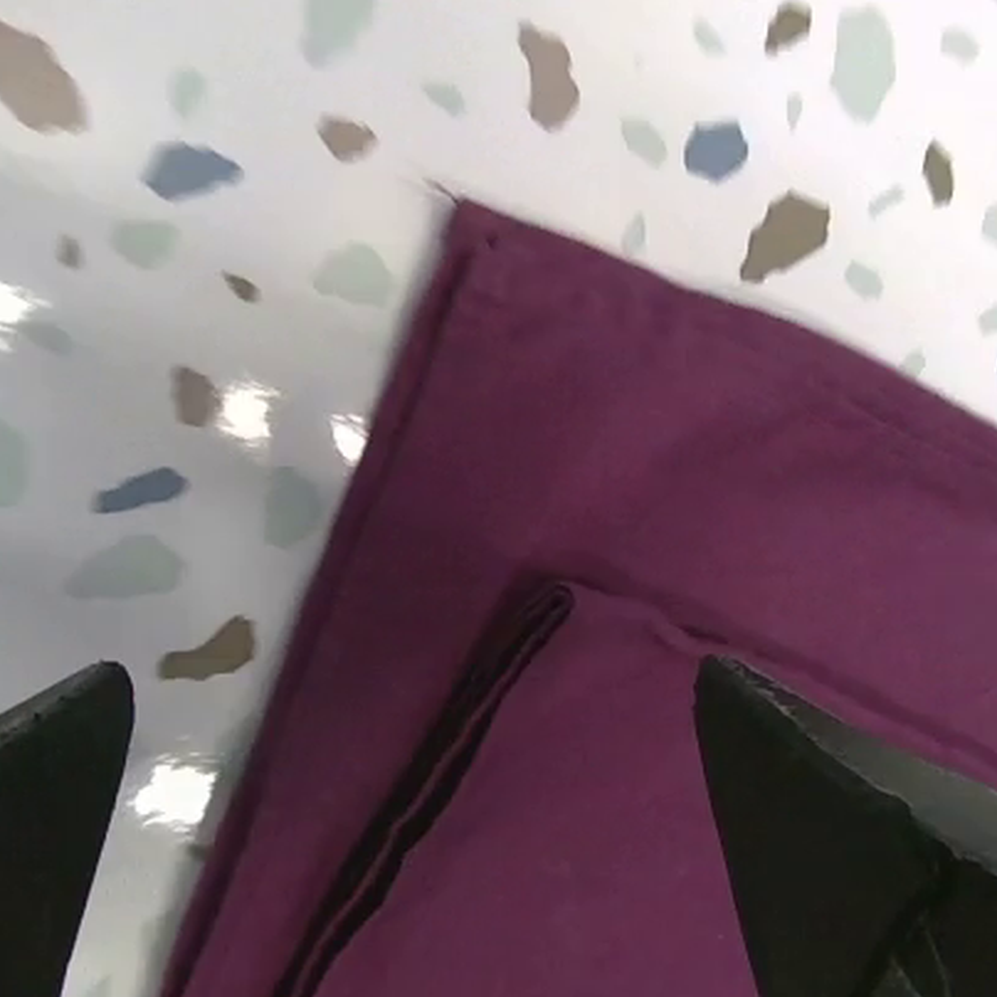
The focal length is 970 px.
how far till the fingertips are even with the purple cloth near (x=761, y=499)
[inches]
2.6 inches.
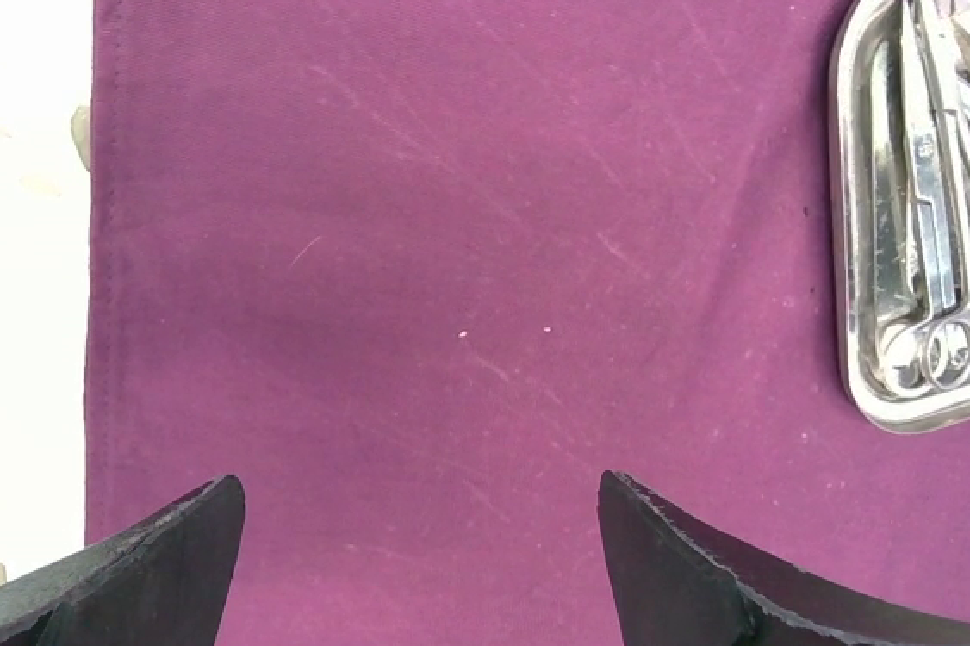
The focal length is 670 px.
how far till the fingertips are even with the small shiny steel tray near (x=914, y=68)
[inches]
5.3 inches.
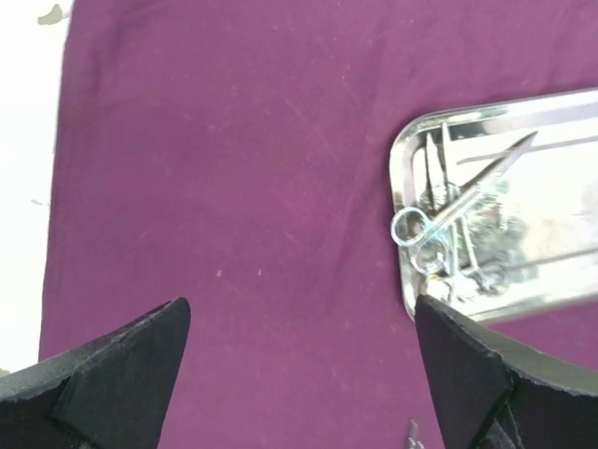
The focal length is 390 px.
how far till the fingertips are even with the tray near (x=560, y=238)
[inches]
4.9 inches.
